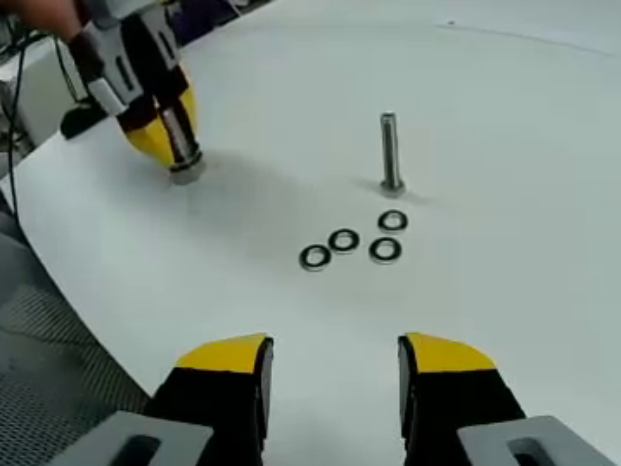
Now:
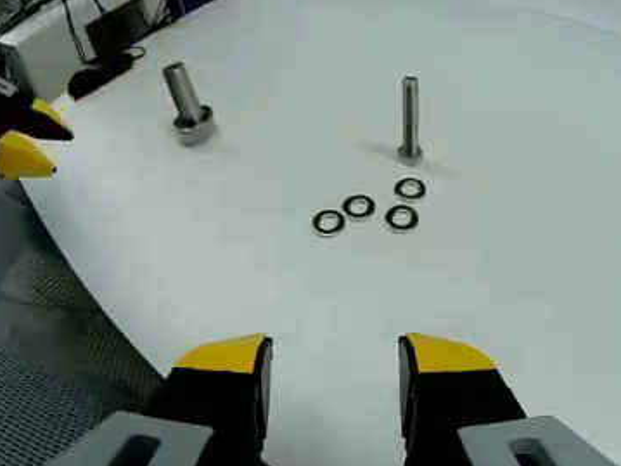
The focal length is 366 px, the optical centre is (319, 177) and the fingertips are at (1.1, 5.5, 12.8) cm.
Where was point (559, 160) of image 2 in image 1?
[540, 182]
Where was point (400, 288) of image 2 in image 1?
[387, 315]
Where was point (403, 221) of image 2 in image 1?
[387, 252]
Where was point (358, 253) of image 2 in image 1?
[345, 285]
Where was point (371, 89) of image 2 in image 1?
[353, 123]
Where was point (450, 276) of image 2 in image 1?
[435, 302]
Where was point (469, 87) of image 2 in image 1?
[449, 116]
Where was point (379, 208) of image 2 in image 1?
[364, 241]
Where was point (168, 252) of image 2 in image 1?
[162, 287]
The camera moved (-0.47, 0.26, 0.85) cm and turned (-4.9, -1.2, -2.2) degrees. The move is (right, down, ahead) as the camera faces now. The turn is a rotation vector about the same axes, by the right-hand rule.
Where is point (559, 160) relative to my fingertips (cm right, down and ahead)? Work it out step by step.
In image 1: (540, 182)
Lens distortion: too large to triangulate
Estimated depth ≈ 21.9 cm
Right of the camera ≈ 17.0 cm
Down from the camera ≈ -1.3 cm
From the fingertips = (right, down, depth) - fingertips = (17.0, -1.3, 21.9) - (1.1, 5.5, 12.8) = (15.9, -6.8, 9.1) cm
Between the fingers? no
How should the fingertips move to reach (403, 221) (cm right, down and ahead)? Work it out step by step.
In image 1: (387, 252)
Lens distortion: small
Without the rotation = (387, 252) rotated by (4.9, 1.2, 2.2) degrees = (392, 223)
Parallax in x = 392 - 403 = -11 px
Pixels from centre = 392 - 319 = 73 px
Depth = (focal length · move right - pixels from centre · move ahead) / parallax = (366 · (-0.47) - 73 · 0.85) / (-11) = (-172.02 - 62.05) / (-11) = -234.07 / (-11) = 21.3 cm
Right of the camera = (x - centre x) · depth / focal length = (403 - 319) · 21.3 / 366 = 4.9 cm
Down from the camera = (y - centre y) · depth / focal length = (221 - 177) · 21.3 / 366 = 2.6 cm
From the fingertips = (right, down, depth) - fingertips = (4.9, 2.6, 21.3) - (1.1, 5.5, 12.8) = (3.8, -2.9, 8.5) cm
Between the fingers? no
